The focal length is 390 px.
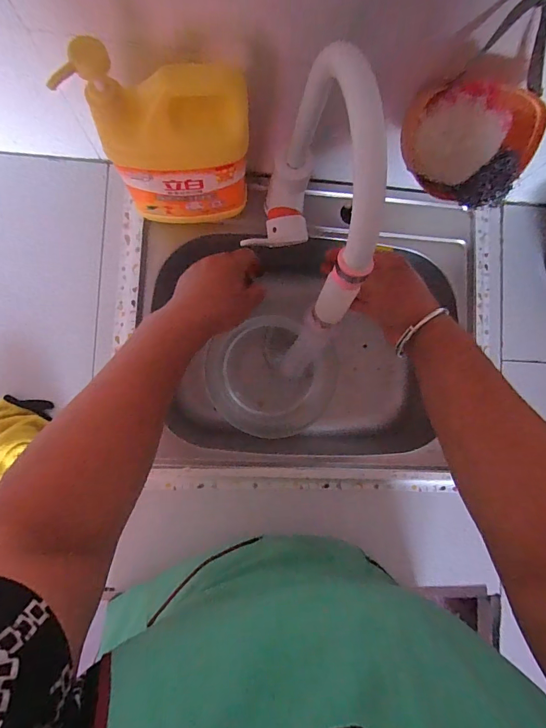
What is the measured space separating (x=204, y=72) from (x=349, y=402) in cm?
59.1

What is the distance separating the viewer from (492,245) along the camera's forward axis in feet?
2.010

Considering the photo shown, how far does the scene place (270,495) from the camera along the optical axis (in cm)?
55.1

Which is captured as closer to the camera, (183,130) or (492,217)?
(183,130)

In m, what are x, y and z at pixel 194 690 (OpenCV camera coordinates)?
(-0.036, 0.150, 0.178)

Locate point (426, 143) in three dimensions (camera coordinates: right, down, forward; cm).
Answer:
(14.2, -20.4, 35.7)

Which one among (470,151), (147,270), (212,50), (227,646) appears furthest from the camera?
(147,270)

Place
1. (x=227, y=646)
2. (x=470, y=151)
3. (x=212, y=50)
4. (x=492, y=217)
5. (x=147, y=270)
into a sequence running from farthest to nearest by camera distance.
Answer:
(x=492, y=217), (x=147, y=270), (x=212, y=50), (x=470, y=151), (x=227, y=646)

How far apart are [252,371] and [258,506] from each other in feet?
0.814

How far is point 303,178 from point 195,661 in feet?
1.537

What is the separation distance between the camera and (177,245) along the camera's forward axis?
0.564 meters

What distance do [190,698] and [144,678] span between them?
1.06 inches

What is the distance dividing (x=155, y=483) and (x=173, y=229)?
0.359 metres

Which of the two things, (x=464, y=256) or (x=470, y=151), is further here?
(x=464, y=256)

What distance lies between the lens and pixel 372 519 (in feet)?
1.849

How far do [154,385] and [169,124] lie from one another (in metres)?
0.249

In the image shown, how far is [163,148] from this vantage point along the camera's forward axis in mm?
385

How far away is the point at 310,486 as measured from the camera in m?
0.556

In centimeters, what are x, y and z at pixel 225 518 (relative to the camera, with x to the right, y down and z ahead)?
(-6.7, 21.9, 54.7)

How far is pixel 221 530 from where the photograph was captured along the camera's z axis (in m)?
0.548

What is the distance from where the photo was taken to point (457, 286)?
608 mm

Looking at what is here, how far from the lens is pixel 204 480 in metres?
0.540

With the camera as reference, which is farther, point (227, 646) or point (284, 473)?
point (284, 473)
